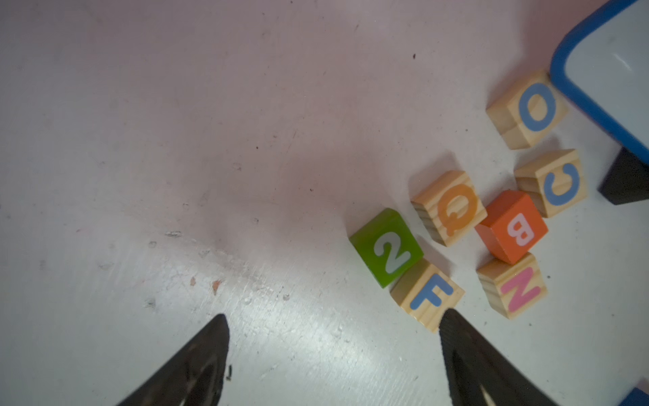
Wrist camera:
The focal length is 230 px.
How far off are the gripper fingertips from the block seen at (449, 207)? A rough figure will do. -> 9 cm.
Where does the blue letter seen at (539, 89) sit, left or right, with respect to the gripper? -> Right for the blue letter seen at (539, 89).
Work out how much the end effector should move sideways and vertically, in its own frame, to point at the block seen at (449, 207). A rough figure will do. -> The sideways and vertical offset from the gripper's axis to the block seen at (449, 207) is 7 cm to the right and 3 cm up.
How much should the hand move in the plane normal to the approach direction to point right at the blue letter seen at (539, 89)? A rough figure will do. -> Move 12 cm to the right and 8 cm up.
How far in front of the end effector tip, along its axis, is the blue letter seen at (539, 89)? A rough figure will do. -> 8 cm ahead.
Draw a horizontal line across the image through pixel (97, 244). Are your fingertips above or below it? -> In the image, the fingertips are below pixel (97, 244).
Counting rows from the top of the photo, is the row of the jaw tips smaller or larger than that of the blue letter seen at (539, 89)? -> The row number is larger for the jaw tips.
